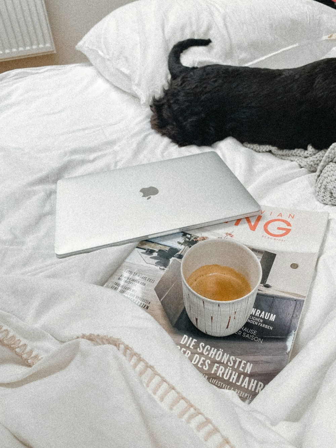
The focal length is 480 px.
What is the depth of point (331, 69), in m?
0.80
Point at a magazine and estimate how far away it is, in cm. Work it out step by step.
Position in the image: (271, 304)
Edge pixels: (154, 317), (314, 269)
Size in the image = √((314 - 154)² + (317 - 269)²) = 167 px
True size ≈ 21.1 cm
Depth = focal length × true size / size in the image = 480 × 21.1 / 167 = 60.6 cm
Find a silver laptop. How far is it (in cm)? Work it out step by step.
Position in the image: (148, 203)
Edge pixels: (56, 219), (241, 185)
Size in the image = √((241 - 56)² + (219 - 185)²) = 188 px
True size ≈ 27.8 cm
Depth = focal length × true size / size in the image = 480 × 27.8 / 188 = 71.0 cm
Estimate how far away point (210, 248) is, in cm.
56.8
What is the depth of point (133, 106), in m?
1.03
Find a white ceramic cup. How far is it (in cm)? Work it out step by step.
Position in the image: (217, 309)
Edge pixels: (217, 335), (223, 239)
Size in the image = √((223 - 217)² + (335 - 239)²) = 96 px
True size ≈ 10.9 cm
Depth = focal length × true size / size in the image = 480 × 10.9 / 96 = 54.5 cm
